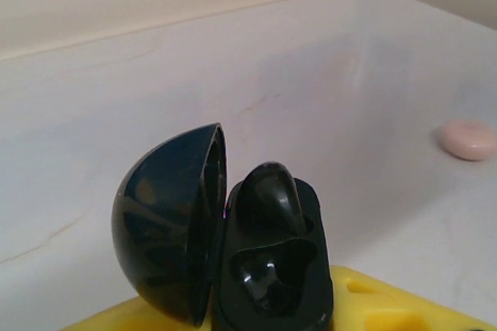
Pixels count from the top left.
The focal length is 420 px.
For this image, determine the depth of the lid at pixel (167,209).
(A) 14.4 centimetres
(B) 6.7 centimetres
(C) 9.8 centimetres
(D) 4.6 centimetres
B
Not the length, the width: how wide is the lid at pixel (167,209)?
1.9 centimetres
